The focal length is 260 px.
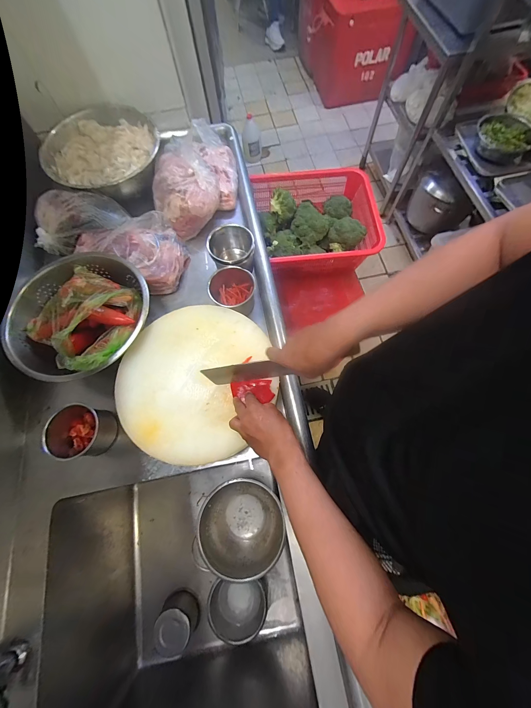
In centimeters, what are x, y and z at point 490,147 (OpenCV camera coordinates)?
(92.1, -84.5, 104.6)

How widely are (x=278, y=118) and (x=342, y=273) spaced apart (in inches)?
74.09

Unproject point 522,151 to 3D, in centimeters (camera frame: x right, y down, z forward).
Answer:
(105.1, -82.9, 104.2)

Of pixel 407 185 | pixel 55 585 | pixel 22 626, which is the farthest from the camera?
pixel 407 185

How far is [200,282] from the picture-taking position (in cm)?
73.8

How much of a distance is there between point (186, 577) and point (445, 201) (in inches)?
76.51

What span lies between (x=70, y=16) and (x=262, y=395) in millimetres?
1101

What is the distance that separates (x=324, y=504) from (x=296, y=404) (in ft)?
0.838

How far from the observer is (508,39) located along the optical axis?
3.294 ft

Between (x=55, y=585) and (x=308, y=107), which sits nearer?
(x=55, y=585)

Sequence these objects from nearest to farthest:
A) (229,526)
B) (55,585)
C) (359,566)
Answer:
(359,566)
(55,585)
(229,526)

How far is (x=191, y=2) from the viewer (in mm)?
821

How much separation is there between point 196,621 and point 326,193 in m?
1.488

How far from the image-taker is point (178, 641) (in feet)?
2.292

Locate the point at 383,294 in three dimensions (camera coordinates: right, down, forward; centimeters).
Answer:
(16.3, -8.2, 35.2)

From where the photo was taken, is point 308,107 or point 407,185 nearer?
point 407,185

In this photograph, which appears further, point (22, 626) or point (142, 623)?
point (142, 623)

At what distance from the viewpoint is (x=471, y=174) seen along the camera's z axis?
43.13 inches

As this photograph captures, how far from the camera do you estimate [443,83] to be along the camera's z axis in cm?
113.0

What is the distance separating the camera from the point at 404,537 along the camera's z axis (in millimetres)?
451

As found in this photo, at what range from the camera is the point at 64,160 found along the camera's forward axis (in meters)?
0.778

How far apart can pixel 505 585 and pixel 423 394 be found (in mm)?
308

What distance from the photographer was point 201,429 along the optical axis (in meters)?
0.535
